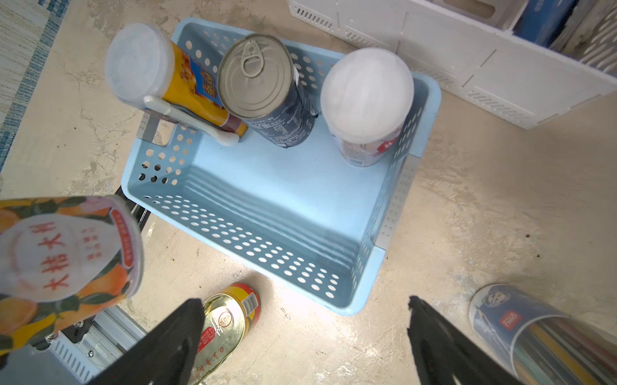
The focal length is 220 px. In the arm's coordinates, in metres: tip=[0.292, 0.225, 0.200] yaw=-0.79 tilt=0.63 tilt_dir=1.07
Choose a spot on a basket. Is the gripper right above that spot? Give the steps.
Basket: at (299, 213)
Where the gripper would land: (335, 253)
Offset right in the image ≈ -0.049 m
Offset up in the image ≈ 0.049 m
Image right, in the arm's axes = (cos(yaw), sin(yaw)) = (cos(-0.79), sin(-0.79)) = (0.704, -0.710)
Image up, in the arm's axes = (-sin(yaw), cos(yaw)) = (0.710, 0.704)
Move = offset right * image right + offset up * image up = -0.049 * (0.704, -0.710) + 0.049 * (0.710, 0.704) = (0.000, 0.069) m
Target = tip + move = (0.292, 0.225) + (0.000, 0.069) = (0.292, 0.294) m
Distance to move = sqrt(0.000^2 + 0.069^2) = 0.069 m
Lined up (within 0.02 m)? 0.069 >= 0.02, so no
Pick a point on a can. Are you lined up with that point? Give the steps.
Can: at (262, 94)
Where the gripper would land: (335, 253)
Offset right in the image ≈ -0.057 m
Offset up in the image ≈ 0.145 m
Image right, in the arm's axes = (cos(yaw), sin(yaw)) = (cos(-0.79), sin(-0.79)) = (0.704, -0.710)
Image up, in the arm's axes = (-sin(yaw), cos(yaw)) = (0.710, 0.704)
Move = offset right * image right + offset up * image up = -0.057 * (0.704, -0.710) + 0.145 * (0.710, 0.704) = (0.063, 0.143) m
Target = tip + move = (0.292, 0.225) + (0.063, 0.143) = (0.355, 0.368) m
Distance to move = sqrt(0.063^2 + 0.143^2) = 0.156 m
Lined up (within 0.02 m)? 0.156 >= 0.02, so no
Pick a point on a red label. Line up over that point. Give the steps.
Red label: at (513, 317)
Where the gripper would land: (335, 253)
Offset right in the image ≈ 0.156 m
Offset up in the image ≈ -0.039 m
Image right, in the arm's axes = (cos(yaw), sin(yaw)) = (cos(-0.79), sin(-0.79)) = (0.704, -0.710)
Image up, in the arm's axes = (-sin(yaw), cos(yaw)) = (0.710, 0.704)
Move = offset right * image right + offset up * image up = 0.156 * (0.704, -0.710) + (-0.039) * (0.710, 0.704) = (0.082, -0.138) m
Target = tip + move = (0.292, 0.225) + (0.082, -0.138) = (0.374, 0.087) m
Distance to move = sqrt(0.082^2 + (-0.138)^2) = 0.161 m
Lined up to begin with (within 0.02 m)? 0.161 >= 0.02, so no
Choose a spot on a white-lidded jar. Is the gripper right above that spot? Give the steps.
White-lidded jar: at (367, 91)
Where the gripper would land: (335, 253)
Offset right in the image ≈ 0.034 m
Offset up in the image ≈ 0.125 m
Image right, in the arm's axes = (cos(yaw), sin(yaw)) = (cos(-0.79), sin(-0.79)) = (0.704, -0.710)
Image up, in the arm's axes = (-sin(yaw), cos(yaw)) = (0.710, 0.704)
Move = offset right * image right + offset up * image up = 0.034 * (0.704, -0.710) + 0.125 * (0.710, 0.704) = (0.113, 0.064) m
Target = tip + move = (0.292, 0.225) + (0.113, 0.064) = (0.405, 0.289) m
Distance to move = sqrt(0.113^2 + 0.064^2) = 0.130 m
Lined up (within 0.02 m)? 0.130 >= 0.02, so no
